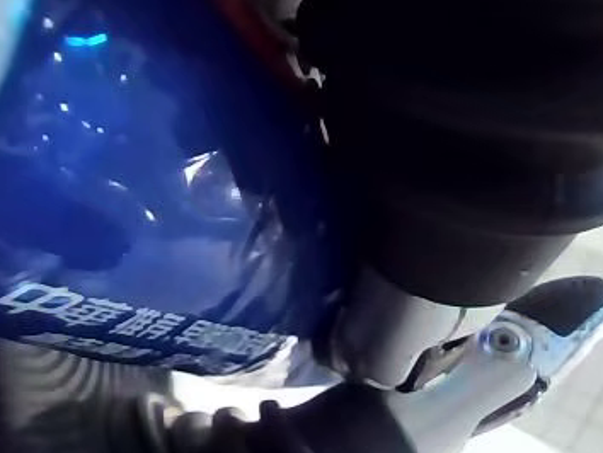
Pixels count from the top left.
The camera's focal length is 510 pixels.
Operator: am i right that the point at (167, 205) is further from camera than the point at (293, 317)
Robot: No.
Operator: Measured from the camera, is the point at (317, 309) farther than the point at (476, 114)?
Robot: Yes.
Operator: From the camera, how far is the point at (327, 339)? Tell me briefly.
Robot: 10.0 cm from the camera.
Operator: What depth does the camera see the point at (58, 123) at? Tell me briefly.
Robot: Somewhere near 5.1 cm.
